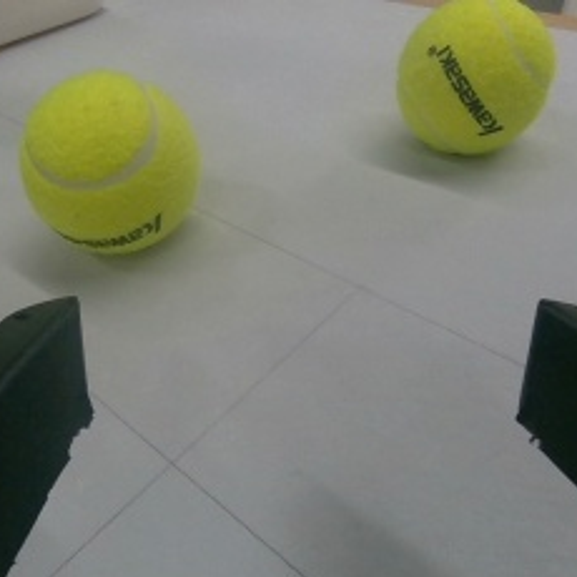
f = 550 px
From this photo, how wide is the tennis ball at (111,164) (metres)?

0.062 meters

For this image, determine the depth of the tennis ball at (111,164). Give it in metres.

0.180 meters

